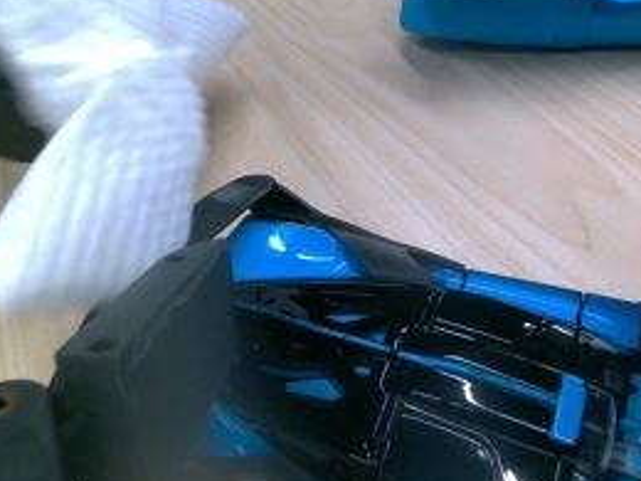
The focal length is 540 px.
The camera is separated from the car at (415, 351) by 8.0 centimetres.
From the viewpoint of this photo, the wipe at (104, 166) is 10.8 centimetres away.
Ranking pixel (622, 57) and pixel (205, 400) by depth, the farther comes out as pixel (622, 57).
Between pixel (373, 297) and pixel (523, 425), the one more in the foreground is pixel (523, 425).
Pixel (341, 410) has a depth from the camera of 7.9 centimetres.
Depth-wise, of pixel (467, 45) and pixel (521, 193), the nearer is pixel (521, 193).
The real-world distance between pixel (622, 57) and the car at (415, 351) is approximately 16.6 centimetres.
